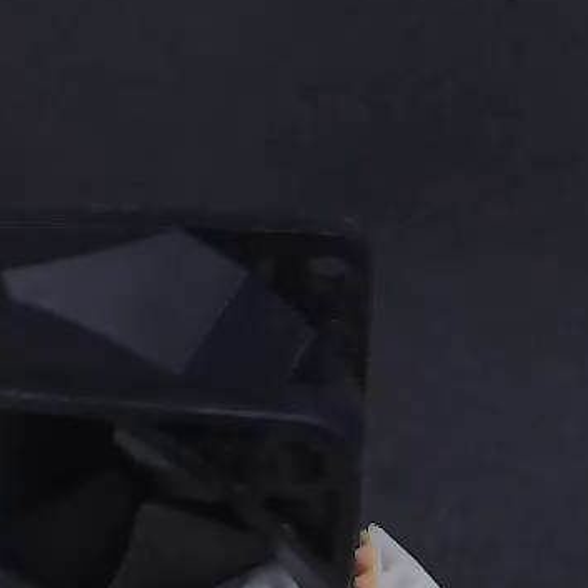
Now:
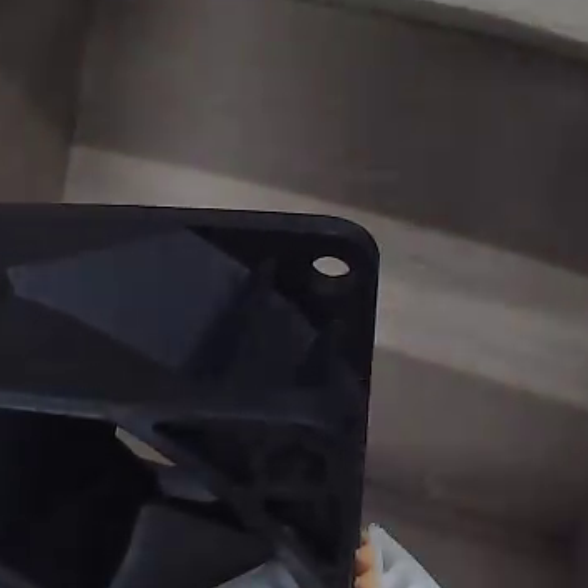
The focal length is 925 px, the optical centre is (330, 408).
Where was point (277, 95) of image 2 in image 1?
out of view
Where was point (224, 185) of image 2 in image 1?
out of view
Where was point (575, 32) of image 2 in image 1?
out of view
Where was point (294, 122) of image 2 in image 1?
out of view
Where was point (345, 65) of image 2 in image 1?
out of view
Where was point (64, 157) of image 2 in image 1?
out of view
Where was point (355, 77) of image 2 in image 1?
out of view
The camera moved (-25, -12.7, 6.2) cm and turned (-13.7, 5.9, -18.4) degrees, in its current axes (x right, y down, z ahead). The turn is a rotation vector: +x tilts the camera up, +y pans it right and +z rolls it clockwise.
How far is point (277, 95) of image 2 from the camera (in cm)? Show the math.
Same point in image 1: out of view, so can't triangulate
Estimated depth ~ 22.2 cm
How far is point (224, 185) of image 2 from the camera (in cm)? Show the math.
Same point in image 1: out of view, so can't triangulate
Estimated depth ~ 23.3 cm
